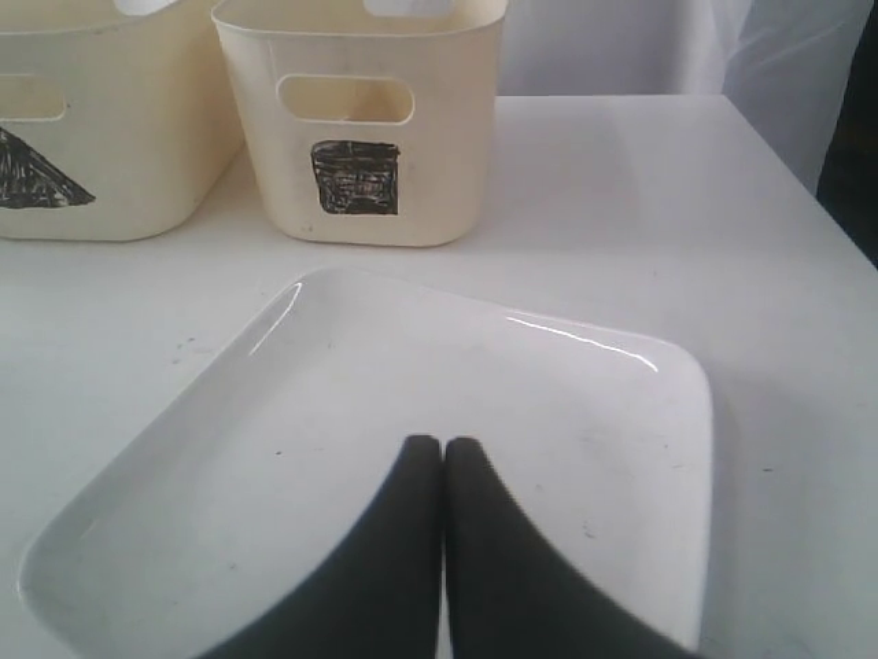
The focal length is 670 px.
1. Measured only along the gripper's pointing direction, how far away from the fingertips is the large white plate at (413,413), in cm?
20.1 cm in the pointing direction.
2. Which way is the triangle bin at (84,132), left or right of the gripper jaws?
Left!
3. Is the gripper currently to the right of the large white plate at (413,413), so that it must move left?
Yep.
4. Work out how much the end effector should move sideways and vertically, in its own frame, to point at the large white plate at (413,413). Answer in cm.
You'd move 1.1 cm left and 10.1 cm down.
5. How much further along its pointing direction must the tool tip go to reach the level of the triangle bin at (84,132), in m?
Approx. 0.325 m.
